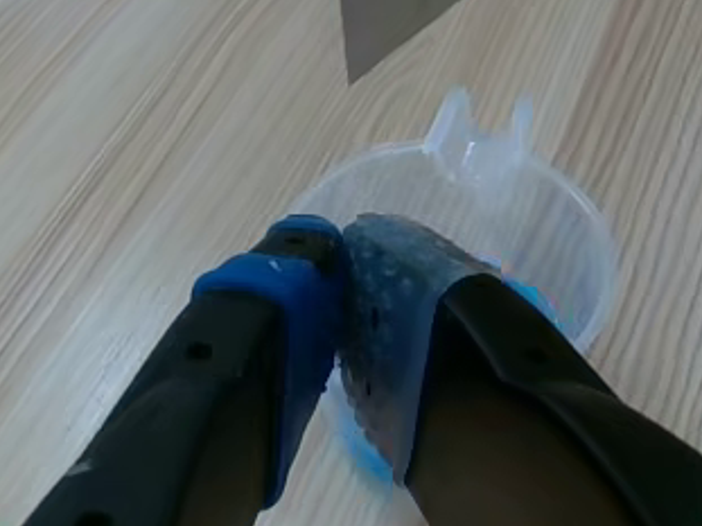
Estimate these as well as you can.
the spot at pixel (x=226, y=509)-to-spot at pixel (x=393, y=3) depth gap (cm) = 8.6
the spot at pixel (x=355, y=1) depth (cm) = 16.0
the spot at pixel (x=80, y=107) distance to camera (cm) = 43.1
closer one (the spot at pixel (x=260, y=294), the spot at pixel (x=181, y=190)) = spot at pixel (x=260, y=294)
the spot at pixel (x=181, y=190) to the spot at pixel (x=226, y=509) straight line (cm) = 32.2
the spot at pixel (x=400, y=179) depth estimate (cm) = 27.3
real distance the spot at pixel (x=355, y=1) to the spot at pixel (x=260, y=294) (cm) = 8.5
